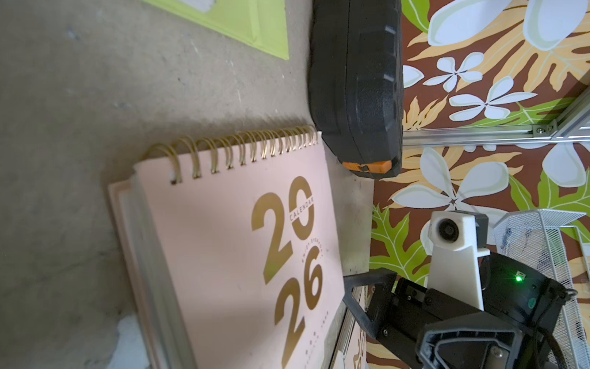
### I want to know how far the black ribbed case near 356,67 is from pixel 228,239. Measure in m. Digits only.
0.147

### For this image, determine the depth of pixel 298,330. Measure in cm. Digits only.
13.3

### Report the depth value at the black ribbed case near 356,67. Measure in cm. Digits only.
17.6

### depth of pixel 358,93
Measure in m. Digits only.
0.177

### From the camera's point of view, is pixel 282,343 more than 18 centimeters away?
No.

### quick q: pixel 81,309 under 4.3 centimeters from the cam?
No.

